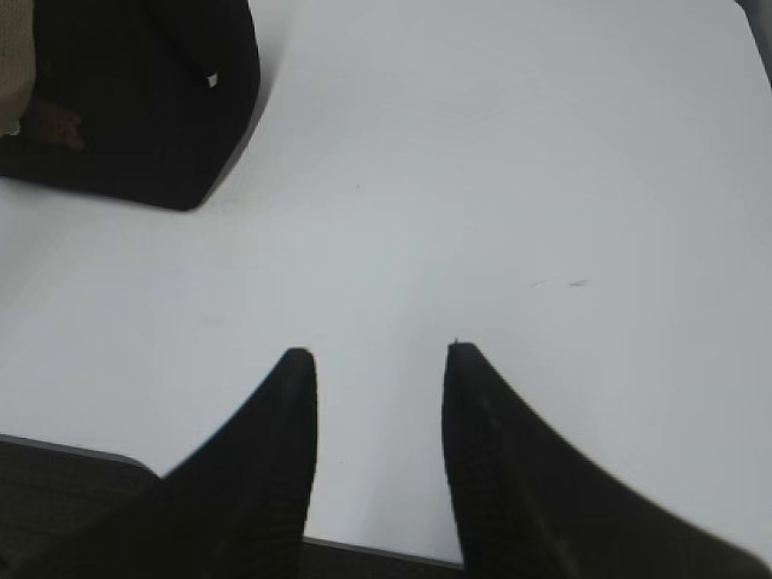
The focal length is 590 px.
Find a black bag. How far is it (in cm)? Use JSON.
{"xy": [146, 98], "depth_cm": 38.4}
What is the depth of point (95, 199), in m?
0.441
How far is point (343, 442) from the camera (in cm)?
33.9
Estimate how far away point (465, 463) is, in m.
0.101
